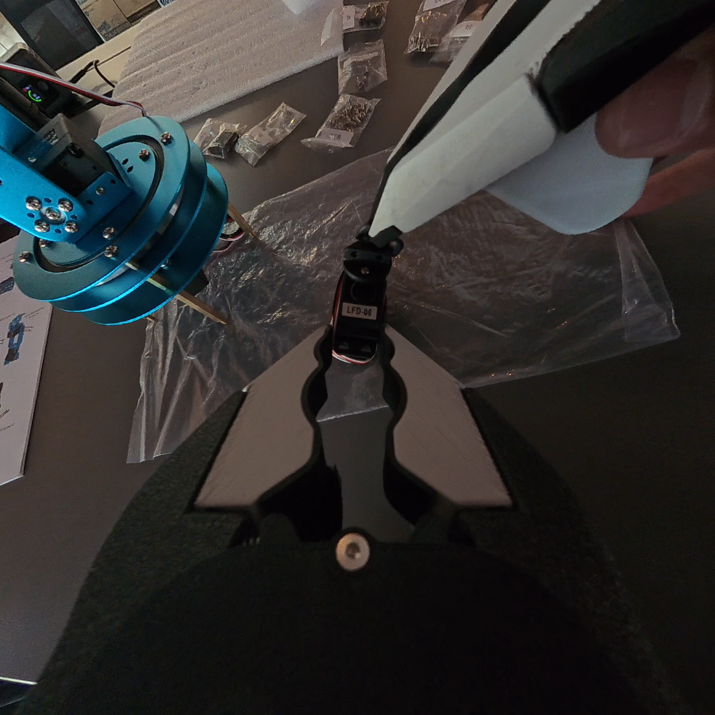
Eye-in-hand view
Which sits in front relative to the camera, the spot at column 13, row 215 or the spot at column 29, row 533? Pretty sure it's the spot at column 13, row 215.
Which sits in front relative to the camera, the spot at column 146, row 282 or the spot at column 655, row 260? Pretty sure it's the spot at column 655, row 260.
Which sits in front relative to the camera, the spot at column 428, row 93 or the spot at column 449, row 124? Pretty sure it's the spot at column 449, row 124.
